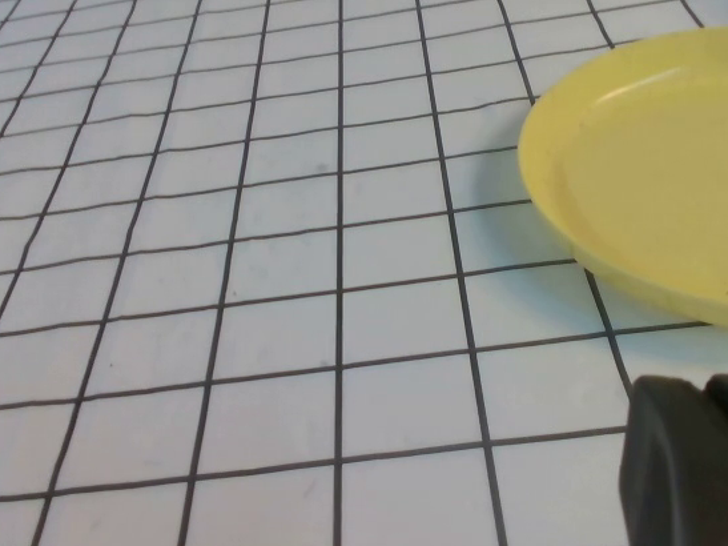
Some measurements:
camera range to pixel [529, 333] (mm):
287
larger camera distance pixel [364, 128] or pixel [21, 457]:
pixel [364, 128]
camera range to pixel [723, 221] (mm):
305
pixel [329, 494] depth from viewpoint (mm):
254
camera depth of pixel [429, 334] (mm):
295
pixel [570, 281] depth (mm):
301
